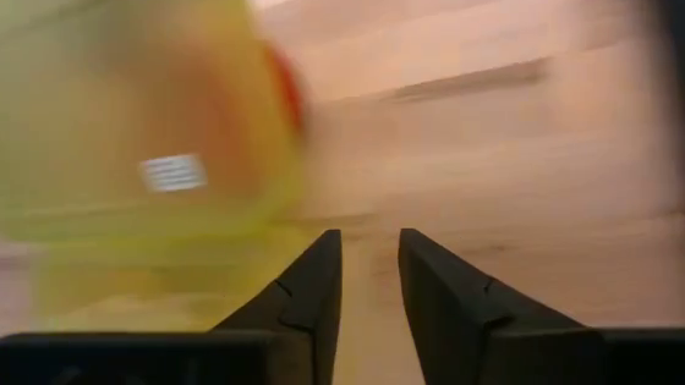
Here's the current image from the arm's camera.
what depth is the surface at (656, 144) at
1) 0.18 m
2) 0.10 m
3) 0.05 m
1
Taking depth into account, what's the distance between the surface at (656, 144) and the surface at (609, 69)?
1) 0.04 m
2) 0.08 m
1
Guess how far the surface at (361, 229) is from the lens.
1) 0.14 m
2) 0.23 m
2
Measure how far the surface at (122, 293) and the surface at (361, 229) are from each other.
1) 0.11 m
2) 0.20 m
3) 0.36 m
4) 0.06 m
2
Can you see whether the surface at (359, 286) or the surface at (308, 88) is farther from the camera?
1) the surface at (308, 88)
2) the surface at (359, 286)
1
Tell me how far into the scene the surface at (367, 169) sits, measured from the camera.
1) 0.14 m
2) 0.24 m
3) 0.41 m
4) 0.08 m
2
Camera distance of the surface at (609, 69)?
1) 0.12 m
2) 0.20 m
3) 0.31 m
2
